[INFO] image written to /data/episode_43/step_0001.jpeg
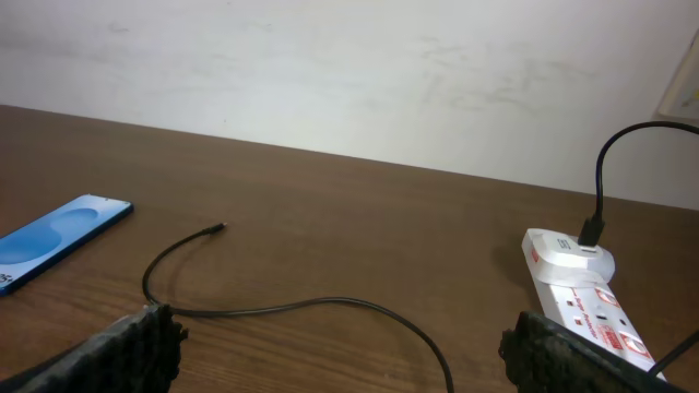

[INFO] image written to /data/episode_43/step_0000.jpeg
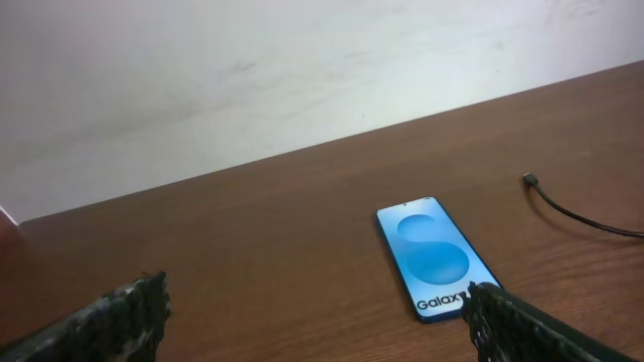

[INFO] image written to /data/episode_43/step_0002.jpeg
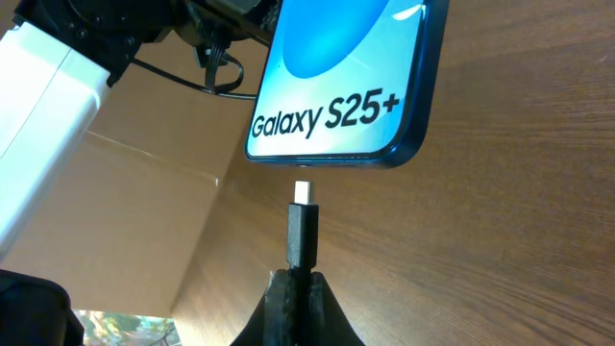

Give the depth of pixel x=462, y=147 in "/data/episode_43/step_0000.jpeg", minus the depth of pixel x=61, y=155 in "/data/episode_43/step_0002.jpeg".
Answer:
11.7 inches
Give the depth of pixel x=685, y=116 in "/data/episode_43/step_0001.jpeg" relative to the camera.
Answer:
19.9 inches
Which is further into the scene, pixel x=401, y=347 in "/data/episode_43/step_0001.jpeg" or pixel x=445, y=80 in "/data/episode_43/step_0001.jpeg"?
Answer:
Pixel x=445, y=80 in "/data/episode_43/step_0001.jpeg"
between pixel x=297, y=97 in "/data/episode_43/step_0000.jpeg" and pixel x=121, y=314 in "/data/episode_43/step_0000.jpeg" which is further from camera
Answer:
Pixel x=297, y=97 in "/data/episode_43/step_0000.jpeg"
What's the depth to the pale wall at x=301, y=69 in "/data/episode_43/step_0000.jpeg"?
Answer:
22.2 inches
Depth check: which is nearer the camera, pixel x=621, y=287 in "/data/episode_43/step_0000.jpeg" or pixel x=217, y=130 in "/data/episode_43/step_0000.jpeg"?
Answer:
Pixel x=621, y=287 in "/data/episode_43/step_0000.jpeg"
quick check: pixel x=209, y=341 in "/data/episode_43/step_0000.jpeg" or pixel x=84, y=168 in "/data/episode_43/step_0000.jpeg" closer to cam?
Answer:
Pixel x=209, y=341 in "/data/episode_43/step_0000.jpeg"
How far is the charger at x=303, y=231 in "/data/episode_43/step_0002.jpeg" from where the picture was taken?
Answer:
3.8 inches
